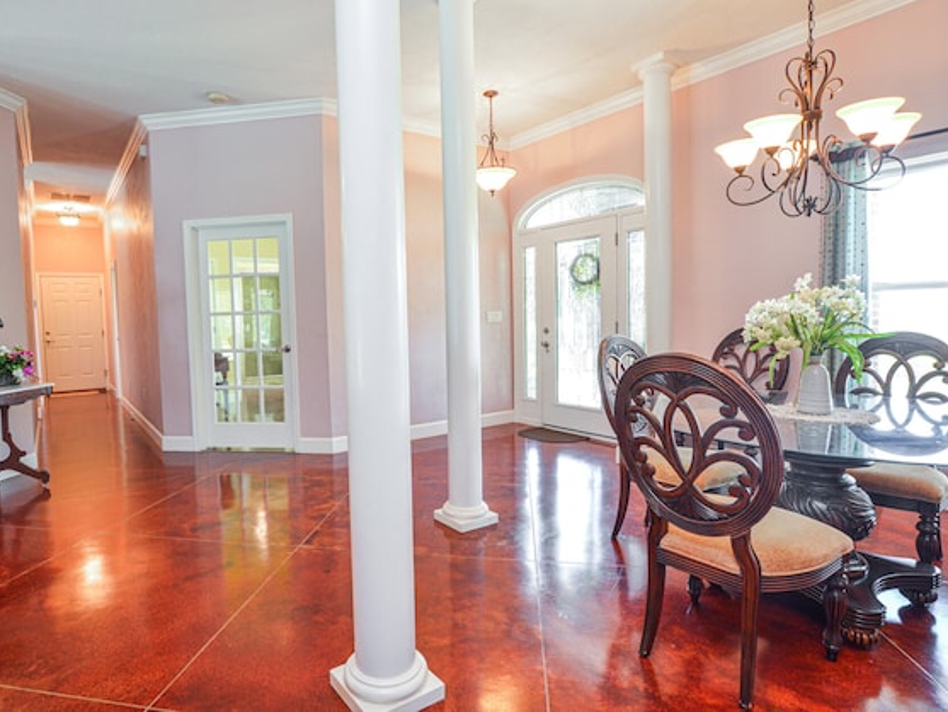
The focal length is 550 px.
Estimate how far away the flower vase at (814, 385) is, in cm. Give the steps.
Edges: (814, 356), (814, 415)
True span ≈ 24.8 cm
Span in pixels = 415 - 356 = 59 px
Distance from the camera = focal length · true span / span in pixels = 550 · 24.8 / 59 = 231.2 cm
